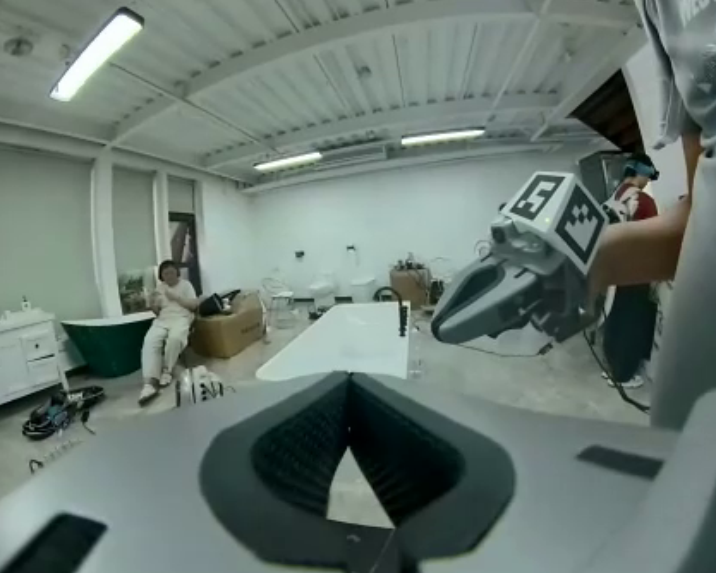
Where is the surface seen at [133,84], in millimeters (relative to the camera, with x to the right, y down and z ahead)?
(-2112, -1815, 1482)

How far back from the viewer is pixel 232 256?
466.1 centimetres

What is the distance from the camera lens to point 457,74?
7.117 feet

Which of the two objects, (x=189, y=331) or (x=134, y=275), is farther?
(x=134, y=275)

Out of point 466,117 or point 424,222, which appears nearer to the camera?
point 466,117

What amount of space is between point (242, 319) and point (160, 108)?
250.5 cm

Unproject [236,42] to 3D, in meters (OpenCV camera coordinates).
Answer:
(-0.959, -1.905, 1.385)

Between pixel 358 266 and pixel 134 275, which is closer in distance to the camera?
pixel 134 275

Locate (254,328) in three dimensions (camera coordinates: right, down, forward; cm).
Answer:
(-129.2, 55.4, 316.2)

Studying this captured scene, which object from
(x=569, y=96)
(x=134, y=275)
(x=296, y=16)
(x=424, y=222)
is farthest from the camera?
(x=424, y=222)

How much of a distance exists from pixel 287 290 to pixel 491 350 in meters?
3.00

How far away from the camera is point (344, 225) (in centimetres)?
473.2

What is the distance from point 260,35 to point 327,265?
12.809 feet

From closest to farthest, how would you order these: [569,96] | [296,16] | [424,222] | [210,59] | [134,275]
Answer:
1. [296,16]
2. [210,59]
3. [569,96]
4. [134,275]
5. [424,222]

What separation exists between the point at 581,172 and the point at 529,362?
2.72 m

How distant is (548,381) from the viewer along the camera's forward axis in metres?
1.73

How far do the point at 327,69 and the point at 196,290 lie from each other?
157.72 inches

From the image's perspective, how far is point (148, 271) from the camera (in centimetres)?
308.8

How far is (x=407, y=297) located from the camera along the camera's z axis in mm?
4037

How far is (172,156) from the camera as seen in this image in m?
2.99

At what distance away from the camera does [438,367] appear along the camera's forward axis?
225.0 centimetres

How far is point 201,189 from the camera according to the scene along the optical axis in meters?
3.84

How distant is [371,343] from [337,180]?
11.281ft
